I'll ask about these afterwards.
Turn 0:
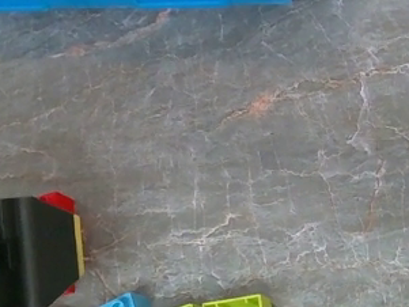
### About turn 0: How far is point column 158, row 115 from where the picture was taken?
It's 35.7 centimetres away.

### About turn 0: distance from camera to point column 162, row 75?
About 36.9 centimetres.

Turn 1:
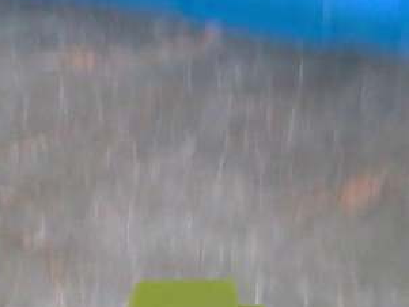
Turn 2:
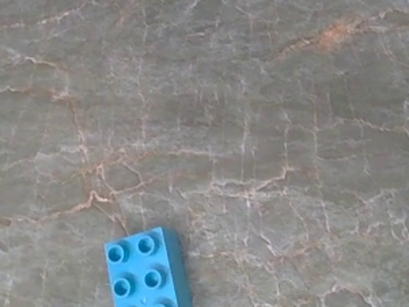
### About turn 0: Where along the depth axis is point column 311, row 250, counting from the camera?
Close to 28.3 centimetres.

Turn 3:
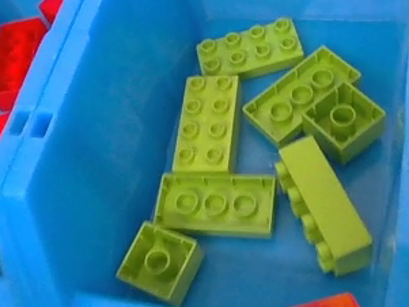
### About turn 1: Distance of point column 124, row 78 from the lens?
28.5 centimetres or so.

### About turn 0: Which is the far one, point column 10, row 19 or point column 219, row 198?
Point column 10, row 19.

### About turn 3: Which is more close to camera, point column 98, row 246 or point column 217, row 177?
The nearer one is point column 98, row 246.

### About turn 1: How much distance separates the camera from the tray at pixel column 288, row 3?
It's roughly 21.8 centimetres from the lens.

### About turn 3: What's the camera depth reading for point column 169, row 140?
32.1 centimetres or so.

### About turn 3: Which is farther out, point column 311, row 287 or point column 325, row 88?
Point column 325, row 88.

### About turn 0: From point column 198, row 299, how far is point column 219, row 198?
About 6.0 centimetres apart.

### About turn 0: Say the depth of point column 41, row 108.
That's 40.5 centimetres.

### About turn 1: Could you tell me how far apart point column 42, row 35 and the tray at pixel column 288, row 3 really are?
It comes to 15.7 centimetres.

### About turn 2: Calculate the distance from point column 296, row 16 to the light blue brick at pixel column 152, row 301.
Roughly 16.0 centimetres in a straight line.

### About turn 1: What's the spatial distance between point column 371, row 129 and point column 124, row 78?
About 13.0 centimetres apart.

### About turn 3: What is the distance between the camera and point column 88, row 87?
23.5 centimetres or so.

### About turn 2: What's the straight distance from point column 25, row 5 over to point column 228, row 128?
Approximately 16.6 centimetres.

